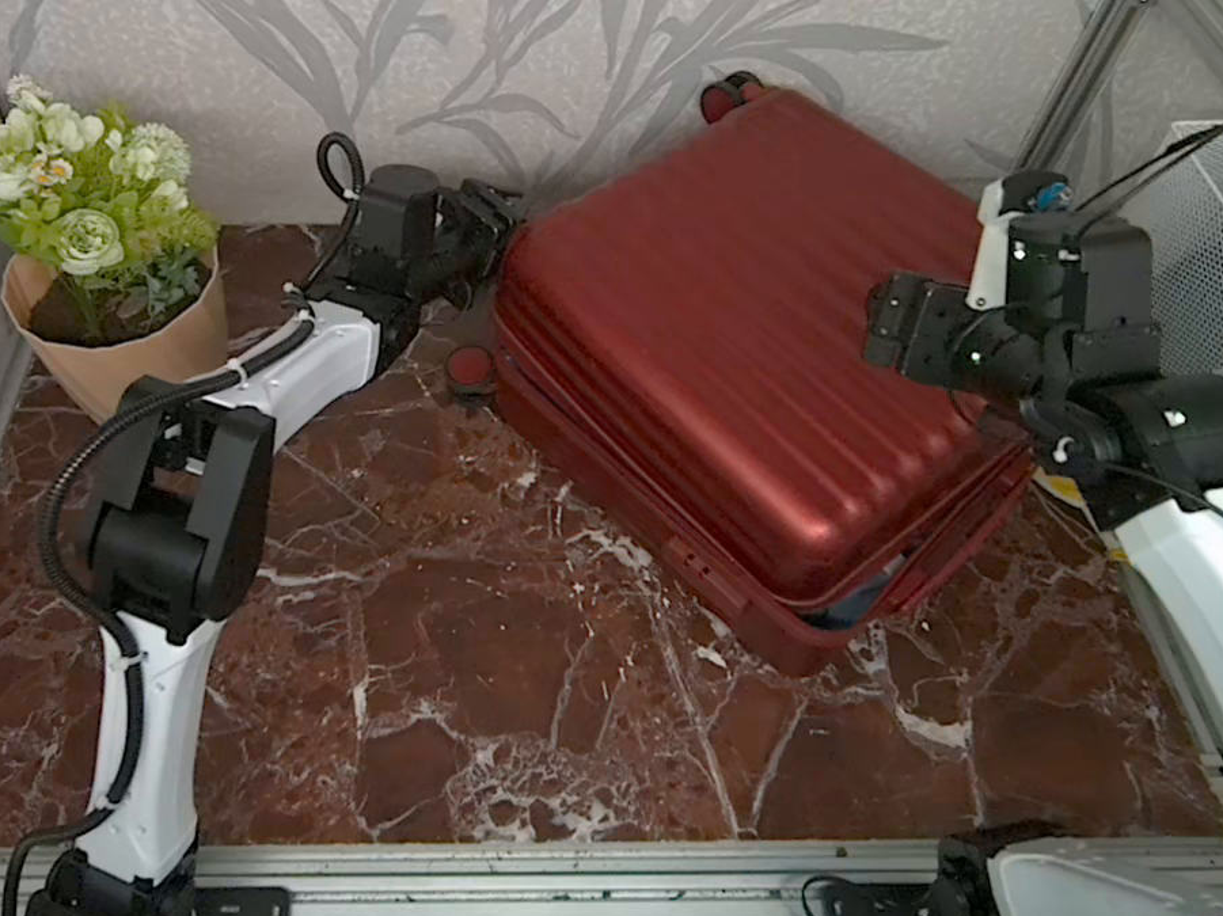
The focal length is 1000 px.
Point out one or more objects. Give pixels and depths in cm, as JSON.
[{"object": "green white artificial flowers", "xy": [105, 200], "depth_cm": 86.6}]
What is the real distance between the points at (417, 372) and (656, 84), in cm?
41.9
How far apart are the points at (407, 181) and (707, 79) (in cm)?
46.5
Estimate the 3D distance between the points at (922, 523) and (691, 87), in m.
0.537
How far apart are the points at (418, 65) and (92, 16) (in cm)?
34.4
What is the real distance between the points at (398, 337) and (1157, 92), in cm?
80.7
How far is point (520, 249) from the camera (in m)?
0.911
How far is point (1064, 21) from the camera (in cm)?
105.8
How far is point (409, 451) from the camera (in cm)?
103.4
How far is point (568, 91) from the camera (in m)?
1.129
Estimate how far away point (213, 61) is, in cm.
108.5
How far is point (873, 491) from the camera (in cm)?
75.4
